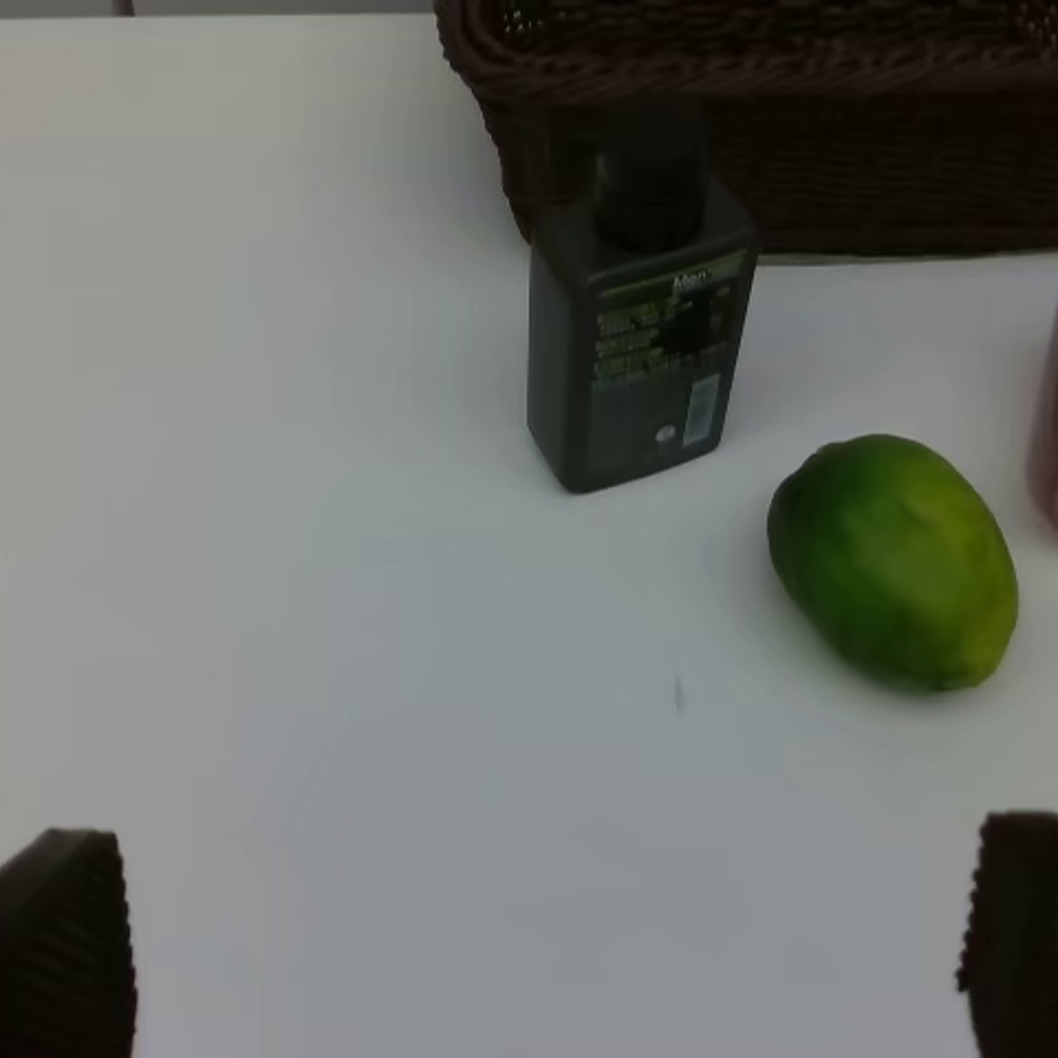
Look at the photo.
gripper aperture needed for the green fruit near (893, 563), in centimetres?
5.1 centimetres
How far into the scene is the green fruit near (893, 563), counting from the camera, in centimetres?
32.9 centimetres
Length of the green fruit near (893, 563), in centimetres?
7.2 centimetres
